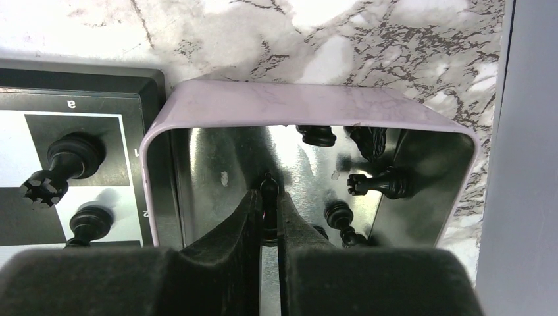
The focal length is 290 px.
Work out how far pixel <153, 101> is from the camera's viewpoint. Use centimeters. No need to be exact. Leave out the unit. 11
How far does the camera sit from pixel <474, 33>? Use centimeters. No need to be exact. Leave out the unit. 13
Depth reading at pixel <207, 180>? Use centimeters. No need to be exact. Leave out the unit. 15
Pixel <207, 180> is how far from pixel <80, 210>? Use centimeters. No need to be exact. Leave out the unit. 6
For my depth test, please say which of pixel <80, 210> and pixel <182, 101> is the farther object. pixel <80, 210>
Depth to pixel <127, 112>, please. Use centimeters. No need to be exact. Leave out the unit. 11
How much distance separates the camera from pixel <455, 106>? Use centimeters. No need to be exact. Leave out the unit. 15
